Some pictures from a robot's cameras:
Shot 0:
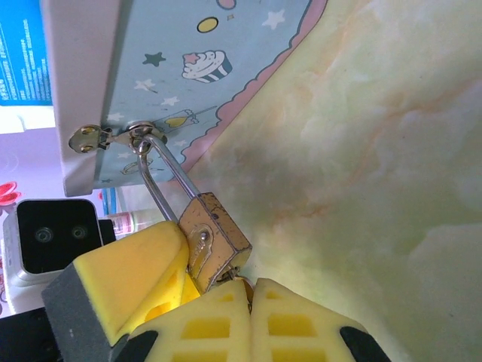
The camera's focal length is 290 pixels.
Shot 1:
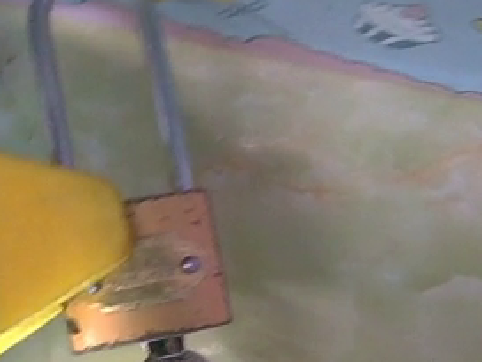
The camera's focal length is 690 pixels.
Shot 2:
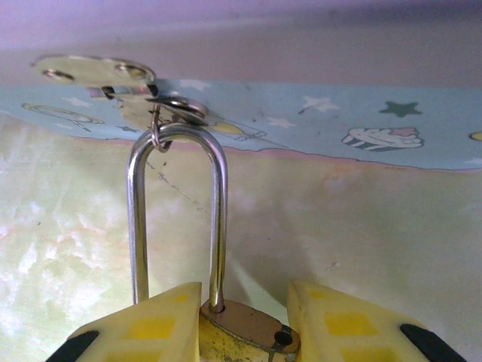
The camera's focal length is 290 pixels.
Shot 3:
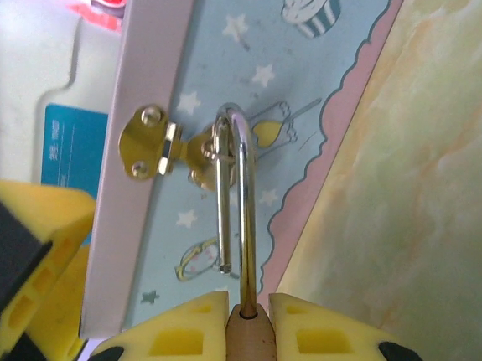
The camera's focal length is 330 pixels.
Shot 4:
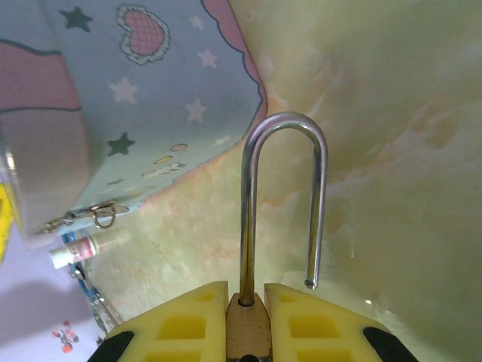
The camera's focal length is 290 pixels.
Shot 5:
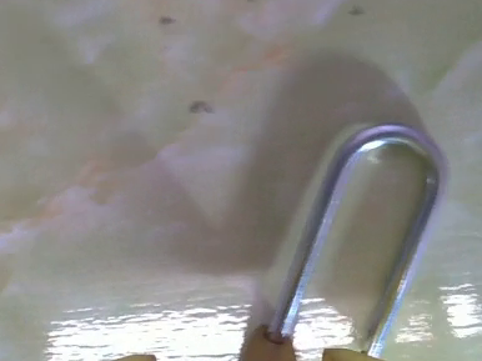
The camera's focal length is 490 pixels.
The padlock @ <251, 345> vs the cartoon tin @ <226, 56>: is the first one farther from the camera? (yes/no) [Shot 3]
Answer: No.
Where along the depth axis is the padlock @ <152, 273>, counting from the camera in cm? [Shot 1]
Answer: About 12 cm.
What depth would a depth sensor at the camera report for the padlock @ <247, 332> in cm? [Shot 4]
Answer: About 7 cm from the camera.
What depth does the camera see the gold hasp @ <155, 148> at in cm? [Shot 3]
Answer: It's about 10 cm away.
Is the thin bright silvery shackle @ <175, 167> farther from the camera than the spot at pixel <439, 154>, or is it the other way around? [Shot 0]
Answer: That's the thin bright silvery shackle @ <175, 167>.
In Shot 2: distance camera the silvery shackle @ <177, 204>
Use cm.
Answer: Approximately 11 cm.
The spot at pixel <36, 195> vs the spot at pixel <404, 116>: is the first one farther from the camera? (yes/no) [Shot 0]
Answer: Yes.
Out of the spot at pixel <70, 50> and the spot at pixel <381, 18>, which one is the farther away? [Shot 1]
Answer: The farther one is the spot at pixel <70, 50>.
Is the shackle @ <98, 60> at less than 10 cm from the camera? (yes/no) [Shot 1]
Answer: No.
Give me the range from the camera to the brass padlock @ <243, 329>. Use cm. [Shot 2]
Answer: 8 cm, roughly.
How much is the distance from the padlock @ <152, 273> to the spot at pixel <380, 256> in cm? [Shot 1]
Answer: I get 6 cm.
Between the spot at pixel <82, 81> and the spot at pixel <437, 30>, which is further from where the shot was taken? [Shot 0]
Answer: The spot at pixel <82, 81> is deeper.
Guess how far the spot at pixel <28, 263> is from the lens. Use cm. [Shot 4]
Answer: 66 cm, roughly.
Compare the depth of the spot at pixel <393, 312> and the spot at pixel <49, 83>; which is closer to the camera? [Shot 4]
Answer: The spot at pixel <49, 83> is nearer the lens.
